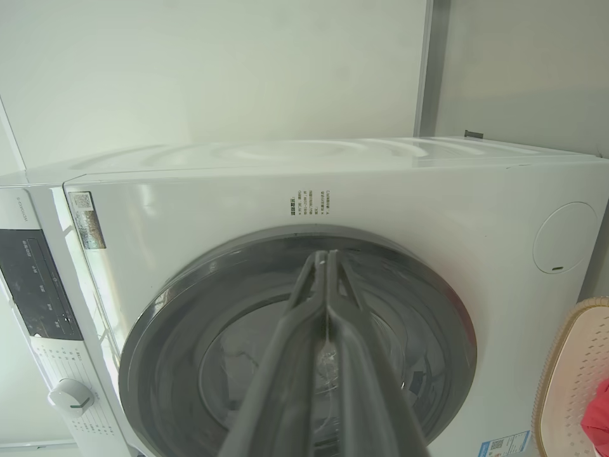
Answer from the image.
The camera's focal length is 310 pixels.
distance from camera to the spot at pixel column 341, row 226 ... 39.3 centimetres.
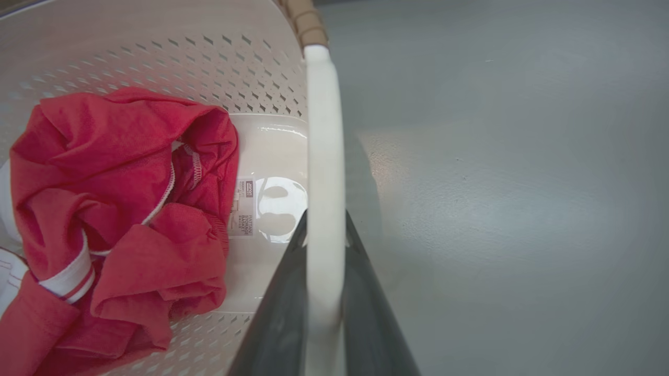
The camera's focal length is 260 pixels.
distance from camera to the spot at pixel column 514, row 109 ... 19.4 centimetres.
